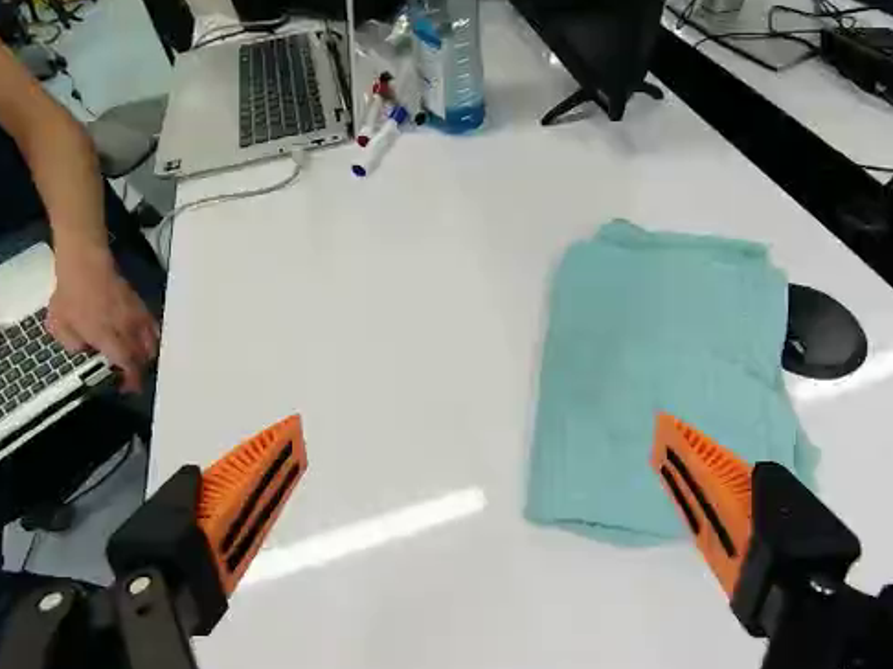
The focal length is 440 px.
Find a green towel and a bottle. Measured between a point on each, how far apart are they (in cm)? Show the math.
Green towel: pixel (664, 320), depth ≈ 33.2 cm
Bottle: pixel (443, 0), depth ≈ 42.2 cm
Offset in the image plane ≈ 35.7 cm
Depth offset = 42.2 - 33.2 = 9.0 cm
Distance = sqrt(offset in the image plane^2 + depth offset^2) = sqrt(35.7^2 + 9.0^2) = 36.8 cm
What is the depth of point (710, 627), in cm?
23.9
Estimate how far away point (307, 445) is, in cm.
31.0
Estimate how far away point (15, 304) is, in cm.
54.3
